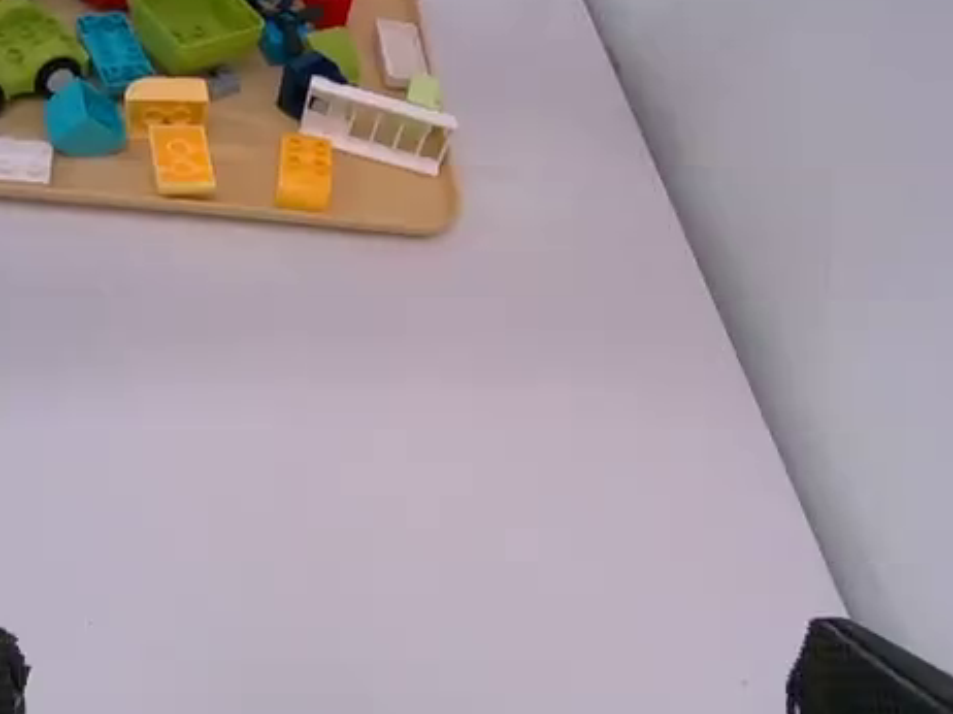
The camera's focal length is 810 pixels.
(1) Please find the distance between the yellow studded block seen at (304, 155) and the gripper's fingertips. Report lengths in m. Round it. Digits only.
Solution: 0.44
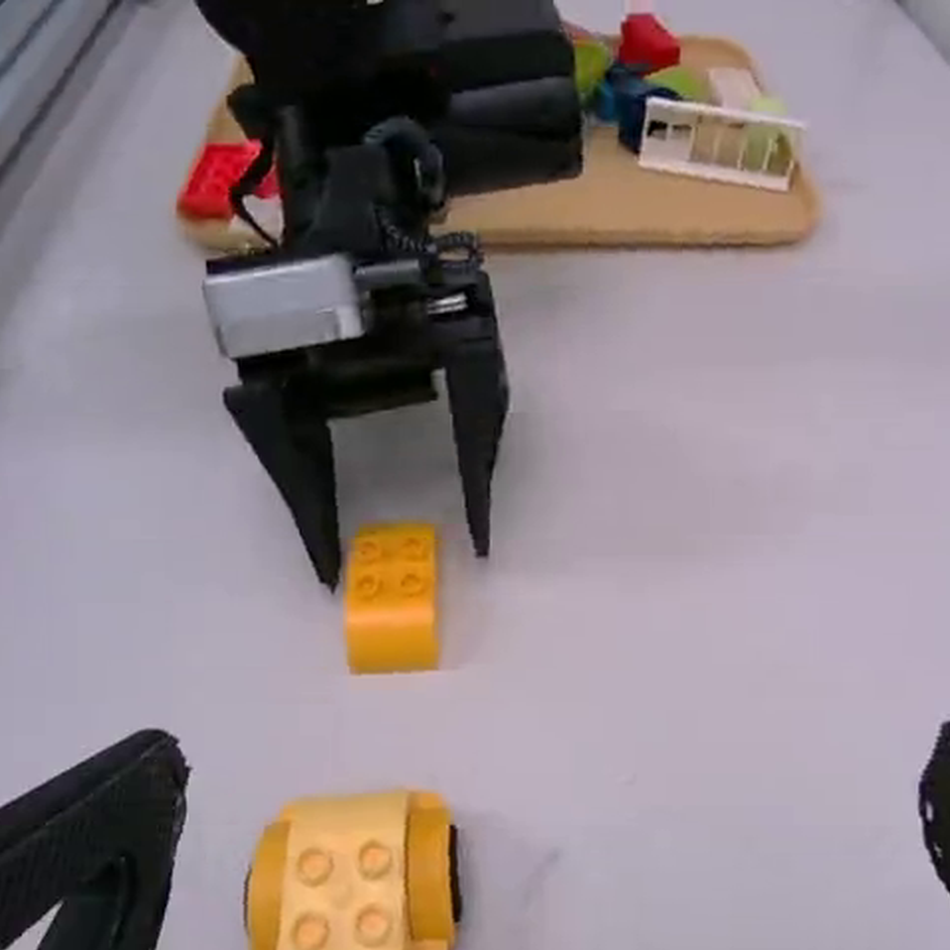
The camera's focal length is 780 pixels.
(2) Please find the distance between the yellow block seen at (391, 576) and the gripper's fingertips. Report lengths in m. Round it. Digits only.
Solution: 0.20
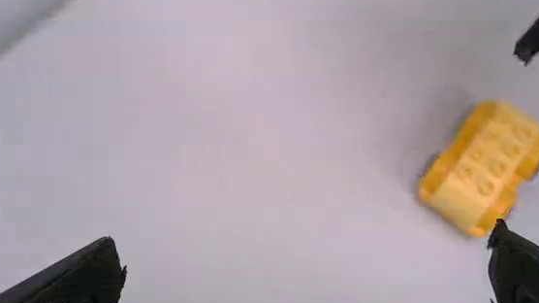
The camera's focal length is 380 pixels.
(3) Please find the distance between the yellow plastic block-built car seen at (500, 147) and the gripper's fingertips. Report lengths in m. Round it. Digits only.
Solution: 0.20
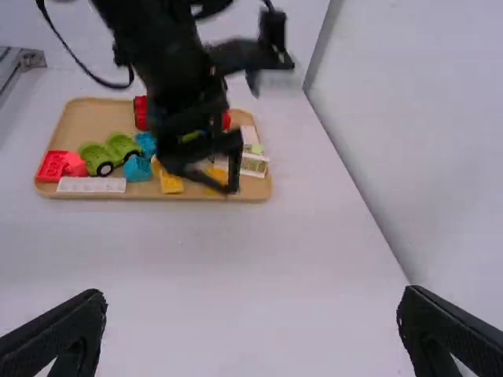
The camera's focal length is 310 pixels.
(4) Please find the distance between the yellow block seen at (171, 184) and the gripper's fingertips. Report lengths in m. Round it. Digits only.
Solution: 0.42
